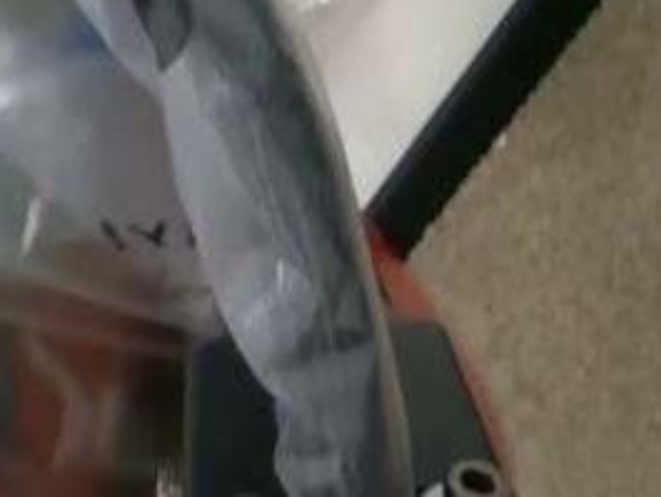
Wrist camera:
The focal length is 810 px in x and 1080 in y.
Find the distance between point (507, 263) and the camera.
Estimated at 53.8 centimetres.
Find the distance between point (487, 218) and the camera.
Estimated at 55.8 centimetres.
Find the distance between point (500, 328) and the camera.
Estimated at 52.7 centimetres.
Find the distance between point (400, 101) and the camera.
Estimated at 55.3 centimetres.
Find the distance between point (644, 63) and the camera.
Estimated at 51.7 centimetres.
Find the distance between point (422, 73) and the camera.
Estimated at 54.9 centimetres.
